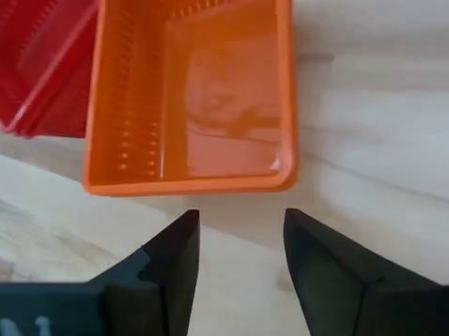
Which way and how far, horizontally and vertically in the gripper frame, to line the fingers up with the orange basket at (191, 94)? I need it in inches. It's 1.1 in to the left and 1.1 in up in the gripper's frame.
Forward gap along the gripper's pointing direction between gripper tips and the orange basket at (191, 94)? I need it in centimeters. 14.8 cm more.
